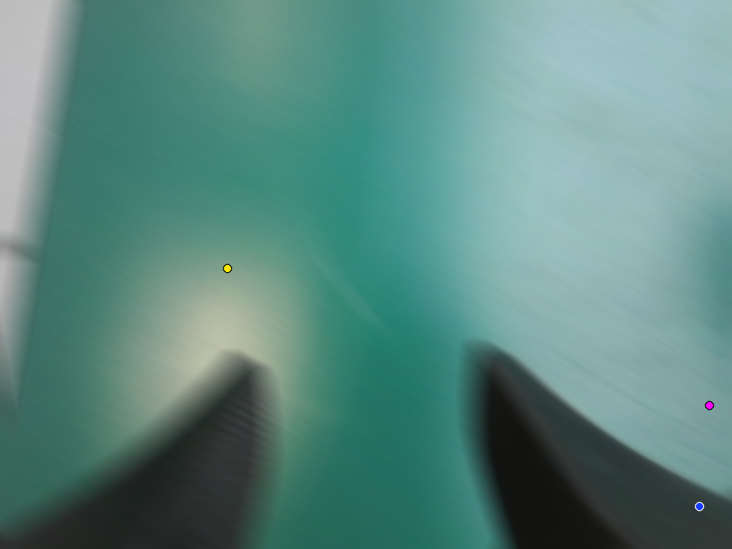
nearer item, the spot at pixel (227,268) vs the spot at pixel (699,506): the spot at pixel (699,506)
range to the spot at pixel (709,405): 27 cm
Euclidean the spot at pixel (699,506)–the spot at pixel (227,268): 27 cm
